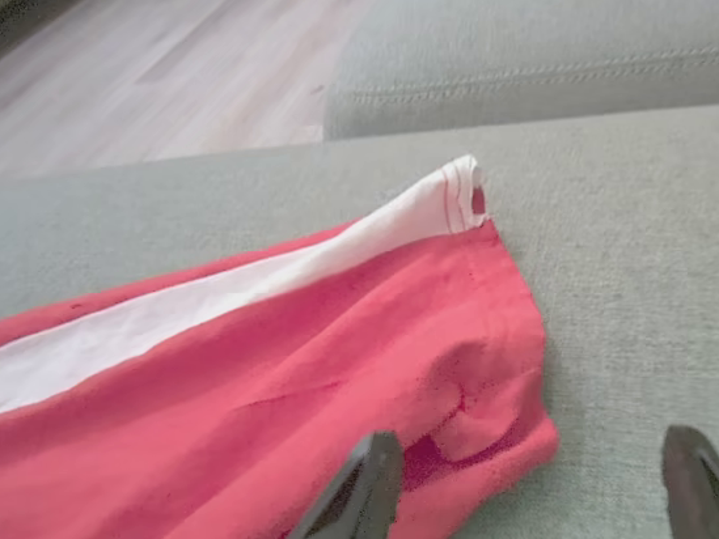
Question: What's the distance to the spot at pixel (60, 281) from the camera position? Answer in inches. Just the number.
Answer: 13.9

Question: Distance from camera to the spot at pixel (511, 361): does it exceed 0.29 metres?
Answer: no

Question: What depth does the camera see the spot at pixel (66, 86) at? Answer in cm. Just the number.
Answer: 203.1

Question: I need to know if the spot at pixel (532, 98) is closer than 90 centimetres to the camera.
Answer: yes

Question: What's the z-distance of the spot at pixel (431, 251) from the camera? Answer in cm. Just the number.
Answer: 23.9

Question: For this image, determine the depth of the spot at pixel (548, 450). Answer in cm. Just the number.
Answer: 15.7

